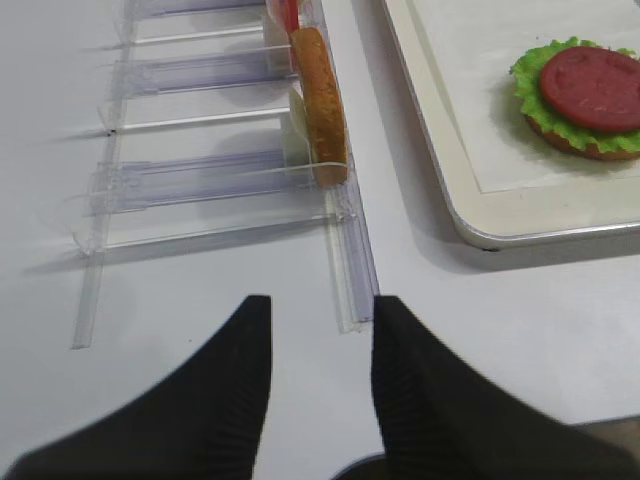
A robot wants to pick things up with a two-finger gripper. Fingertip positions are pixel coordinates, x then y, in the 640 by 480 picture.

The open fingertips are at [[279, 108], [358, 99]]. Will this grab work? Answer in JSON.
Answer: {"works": true}

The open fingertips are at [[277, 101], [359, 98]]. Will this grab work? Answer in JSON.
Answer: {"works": true}

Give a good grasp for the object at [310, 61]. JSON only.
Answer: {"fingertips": [[283, 106], [354, 100]]}

